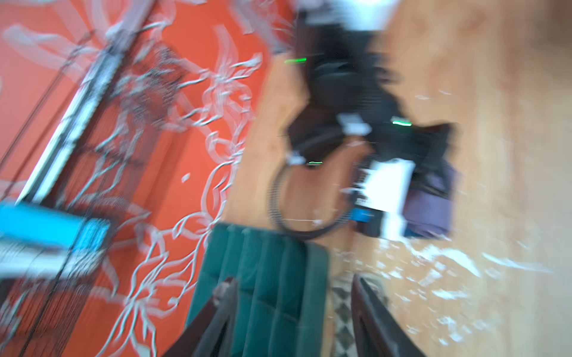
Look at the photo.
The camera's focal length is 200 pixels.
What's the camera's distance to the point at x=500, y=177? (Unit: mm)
267 millimeters.
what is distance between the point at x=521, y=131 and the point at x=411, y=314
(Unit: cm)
27.6 centimeters.
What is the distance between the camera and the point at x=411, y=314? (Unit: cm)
27.8 centimeters.
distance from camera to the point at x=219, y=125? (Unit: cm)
67.0 centimeters.
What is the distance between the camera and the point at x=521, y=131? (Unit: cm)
27.0 centimeters.
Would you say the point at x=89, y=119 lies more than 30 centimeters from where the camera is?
Yes.
